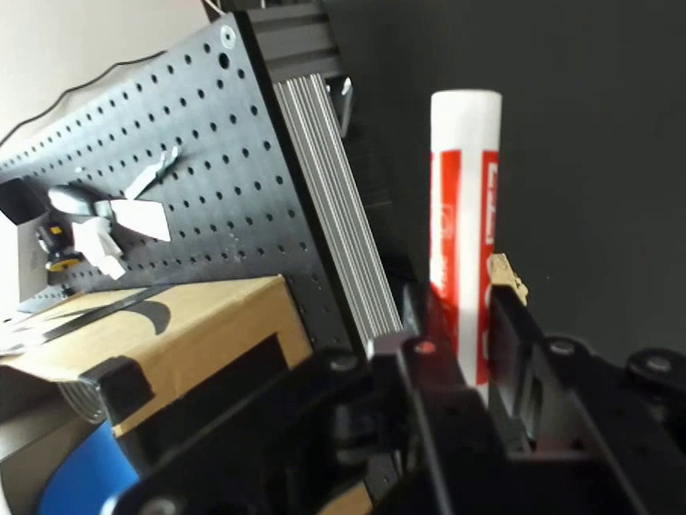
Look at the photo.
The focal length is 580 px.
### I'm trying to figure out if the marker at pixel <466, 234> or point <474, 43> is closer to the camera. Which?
the marker at pixel <466, 234>

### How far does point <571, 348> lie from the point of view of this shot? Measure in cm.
12.7 centimetres

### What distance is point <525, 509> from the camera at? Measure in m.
0.075 metres

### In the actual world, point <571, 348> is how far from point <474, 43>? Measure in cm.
29.0 centimetres

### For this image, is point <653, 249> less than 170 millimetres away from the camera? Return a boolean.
false

